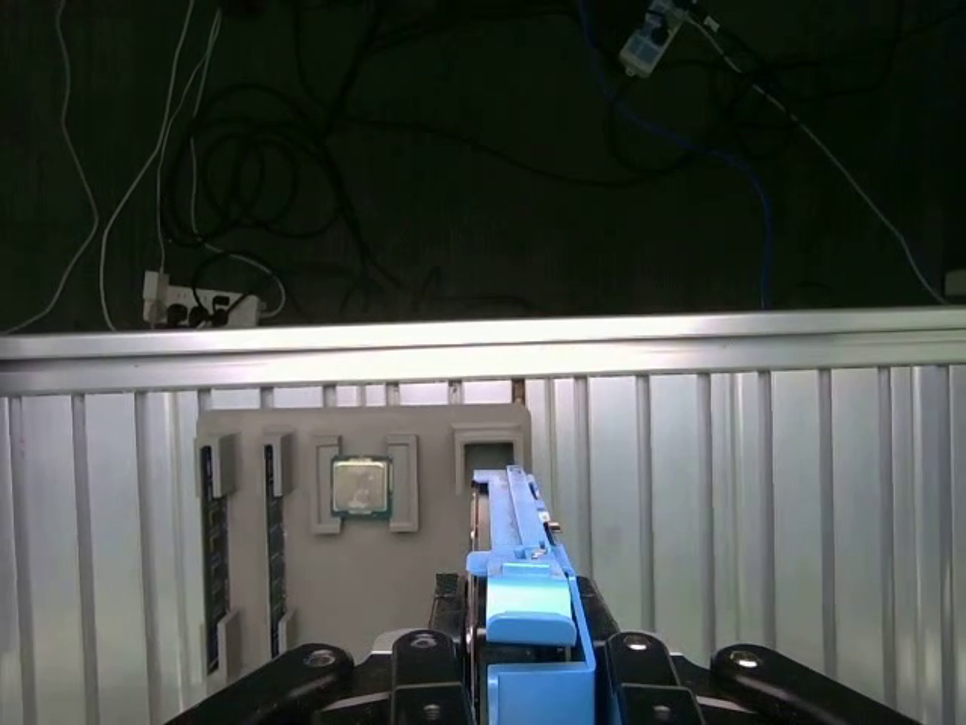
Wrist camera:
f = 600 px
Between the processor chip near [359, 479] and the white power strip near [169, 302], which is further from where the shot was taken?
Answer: The white power strip is the farther one.
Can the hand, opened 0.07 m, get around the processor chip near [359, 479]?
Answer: Yes.
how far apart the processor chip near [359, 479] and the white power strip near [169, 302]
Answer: 99.9 cm
